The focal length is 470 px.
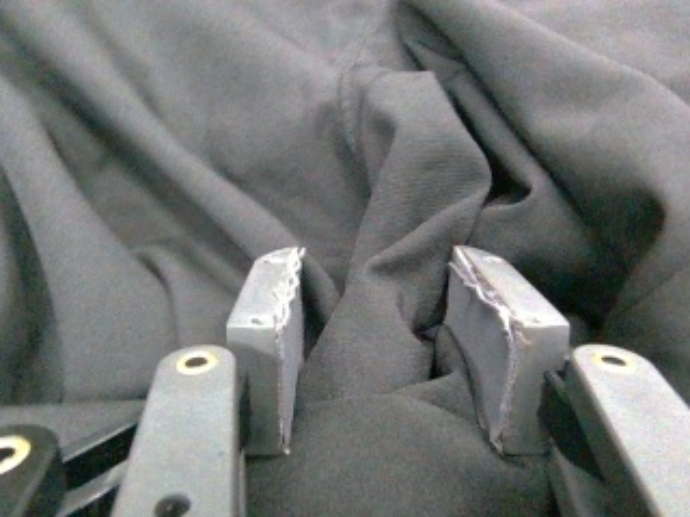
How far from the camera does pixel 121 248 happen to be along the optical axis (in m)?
0.12

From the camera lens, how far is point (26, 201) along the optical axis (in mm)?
129

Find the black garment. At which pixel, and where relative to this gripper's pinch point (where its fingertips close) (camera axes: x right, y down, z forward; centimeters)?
(399, 184), offset (0.5, -2.3, -0.7)

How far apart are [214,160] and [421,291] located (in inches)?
3.26

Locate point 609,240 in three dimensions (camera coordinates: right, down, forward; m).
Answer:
(0.055, -0.004, 0.097)

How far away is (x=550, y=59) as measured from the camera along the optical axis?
0.11 m

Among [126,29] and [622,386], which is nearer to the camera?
[622,386]

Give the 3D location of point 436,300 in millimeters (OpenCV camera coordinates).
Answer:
(21, 9, 106)

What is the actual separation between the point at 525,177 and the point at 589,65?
2.7 cm

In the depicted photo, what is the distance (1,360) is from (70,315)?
0.057 feet

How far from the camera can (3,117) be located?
152 millimetres

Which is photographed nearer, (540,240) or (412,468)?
(412,468)

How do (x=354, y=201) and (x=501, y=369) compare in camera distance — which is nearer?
(x=501, y=369)

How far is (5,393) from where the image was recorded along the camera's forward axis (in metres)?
0.10

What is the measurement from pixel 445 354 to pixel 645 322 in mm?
38

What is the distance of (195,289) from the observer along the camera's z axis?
11.9cm

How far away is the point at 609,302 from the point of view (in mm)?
101

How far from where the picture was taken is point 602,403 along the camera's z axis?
6.0cm
